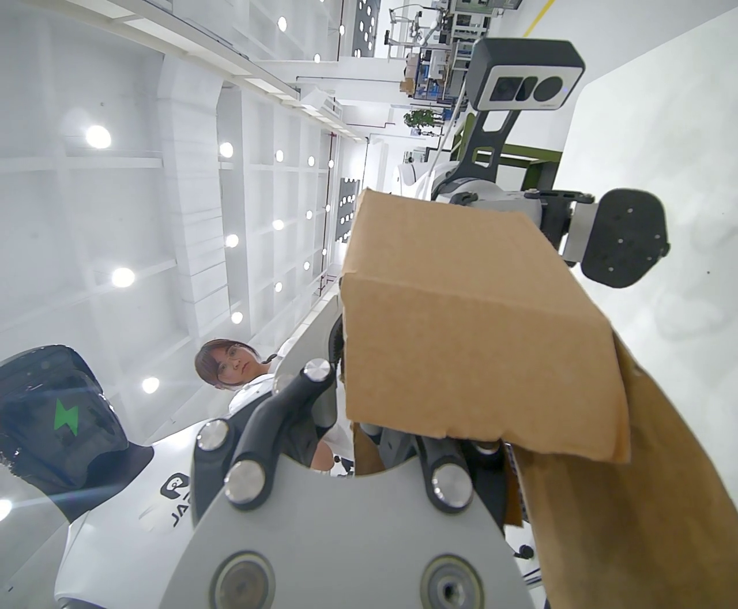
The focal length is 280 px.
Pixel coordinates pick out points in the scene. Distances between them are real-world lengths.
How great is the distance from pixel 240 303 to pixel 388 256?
5.663 metres

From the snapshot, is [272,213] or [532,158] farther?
[272,213]

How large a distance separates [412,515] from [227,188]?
217.26 inches

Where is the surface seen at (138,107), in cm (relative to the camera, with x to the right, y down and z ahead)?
(-292.5, -238.2, 332.6)

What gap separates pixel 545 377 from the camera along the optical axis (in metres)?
0.064

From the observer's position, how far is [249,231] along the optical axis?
502.8 cm

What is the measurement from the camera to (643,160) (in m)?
0.305

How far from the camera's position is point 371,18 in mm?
5047

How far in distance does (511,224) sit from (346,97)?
556.7cm

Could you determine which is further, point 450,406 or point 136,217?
point 136,217

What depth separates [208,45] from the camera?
3.161 metres

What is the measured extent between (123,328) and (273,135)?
4.096 m

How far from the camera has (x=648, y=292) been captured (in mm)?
283

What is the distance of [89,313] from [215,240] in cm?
197.5

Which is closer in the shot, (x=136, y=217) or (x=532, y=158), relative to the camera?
(x=532, y=158)

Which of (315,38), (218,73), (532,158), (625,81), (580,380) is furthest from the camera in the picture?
(315,38)

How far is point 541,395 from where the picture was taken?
6.3cm

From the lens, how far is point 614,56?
43.75 inches

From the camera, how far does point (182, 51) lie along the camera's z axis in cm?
320.4

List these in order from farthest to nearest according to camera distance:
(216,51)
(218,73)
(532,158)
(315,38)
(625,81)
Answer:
(315,38) → (218,73) → (216,51) → (532,158) → (625,81)

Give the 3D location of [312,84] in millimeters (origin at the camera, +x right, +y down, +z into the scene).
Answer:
(-889, -3580, 4630)

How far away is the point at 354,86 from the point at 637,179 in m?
5.342

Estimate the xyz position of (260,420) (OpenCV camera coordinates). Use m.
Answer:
(-0.026, 0.033, 0.070)
